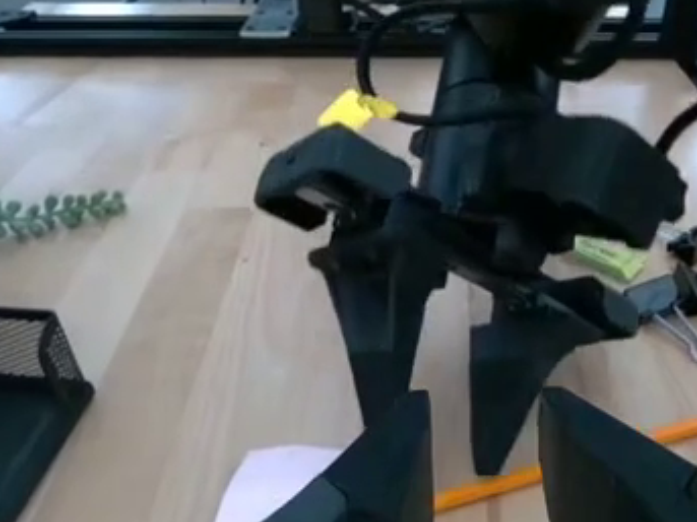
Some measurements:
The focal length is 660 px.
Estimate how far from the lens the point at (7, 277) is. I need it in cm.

41.3 cm

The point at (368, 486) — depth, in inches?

2.8 in

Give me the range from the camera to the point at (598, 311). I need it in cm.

30.1 cm

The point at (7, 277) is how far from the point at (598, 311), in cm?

34.0 cm

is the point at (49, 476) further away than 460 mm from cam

no

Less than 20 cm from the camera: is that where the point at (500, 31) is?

no

